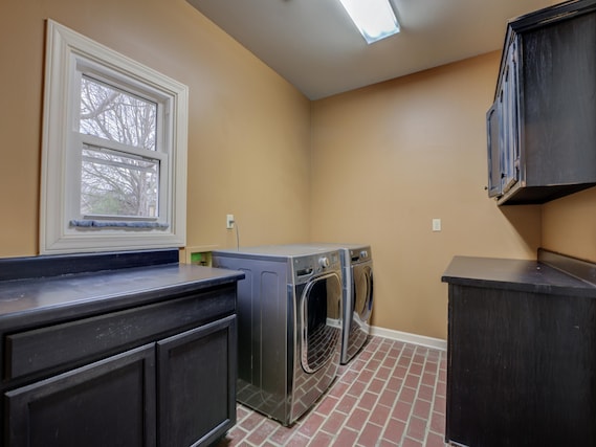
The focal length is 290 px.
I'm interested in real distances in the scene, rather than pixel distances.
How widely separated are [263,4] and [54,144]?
1.60 meters

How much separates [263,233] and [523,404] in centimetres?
209

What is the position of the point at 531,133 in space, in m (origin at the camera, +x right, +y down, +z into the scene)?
(1.07, -0.41, 1.36)

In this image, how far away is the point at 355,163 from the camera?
3253 millimetres

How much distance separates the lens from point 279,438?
1.62 m

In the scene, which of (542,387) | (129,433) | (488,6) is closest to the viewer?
(129,433)

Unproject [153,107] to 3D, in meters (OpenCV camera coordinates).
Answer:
(-0.97, -0.78, 1.95)

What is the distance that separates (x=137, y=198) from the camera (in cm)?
182

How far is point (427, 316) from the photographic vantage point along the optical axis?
111 inches

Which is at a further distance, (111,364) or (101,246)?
(101,246)

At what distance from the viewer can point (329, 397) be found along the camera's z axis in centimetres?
200

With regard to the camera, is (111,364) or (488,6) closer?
(111,364)

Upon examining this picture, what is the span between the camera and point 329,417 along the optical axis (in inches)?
70.7

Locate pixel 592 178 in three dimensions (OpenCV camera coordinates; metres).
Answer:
(1.23, -0.19, 1.25)

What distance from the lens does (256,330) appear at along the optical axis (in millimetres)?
1834

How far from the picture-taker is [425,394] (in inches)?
79.7

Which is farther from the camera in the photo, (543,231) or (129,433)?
(543,231)

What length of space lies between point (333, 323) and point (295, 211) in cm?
146

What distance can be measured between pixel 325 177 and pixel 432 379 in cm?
224

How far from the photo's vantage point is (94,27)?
1.57m

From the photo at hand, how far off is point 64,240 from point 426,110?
303 centimetres

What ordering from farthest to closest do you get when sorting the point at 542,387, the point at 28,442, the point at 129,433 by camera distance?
the point at 542,387, the point at 129,433, the point at 28,442

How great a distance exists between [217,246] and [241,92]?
4.40ft
